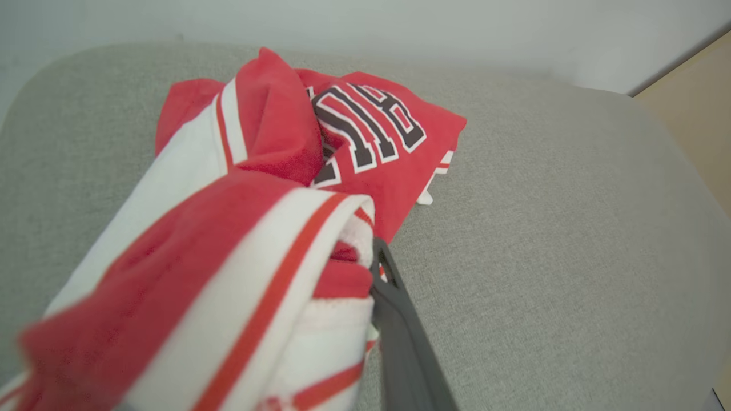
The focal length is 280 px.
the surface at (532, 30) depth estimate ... 41.0 centimeters.
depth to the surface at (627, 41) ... 46.5 centimeters.
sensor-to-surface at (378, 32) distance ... 37.0 centimeters.
